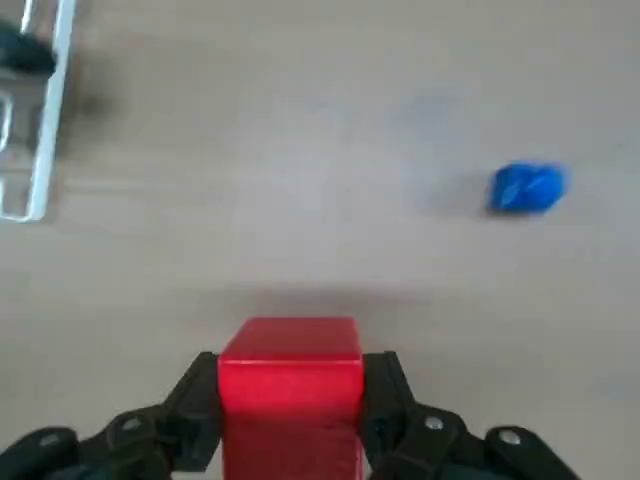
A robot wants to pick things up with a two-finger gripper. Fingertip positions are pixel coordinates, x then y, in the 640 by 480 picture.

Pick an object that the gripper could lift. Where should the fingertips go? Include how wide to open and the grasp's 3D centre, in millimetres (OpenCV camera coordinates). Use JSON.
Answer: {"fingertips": [[475, 170], [562, 210]], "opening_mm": 72, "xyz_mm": [147, -40, 289]}

